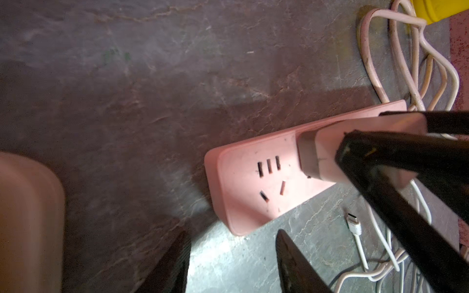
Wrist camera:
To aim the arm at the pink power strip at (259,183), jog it one centimetre right and three centimetres up.
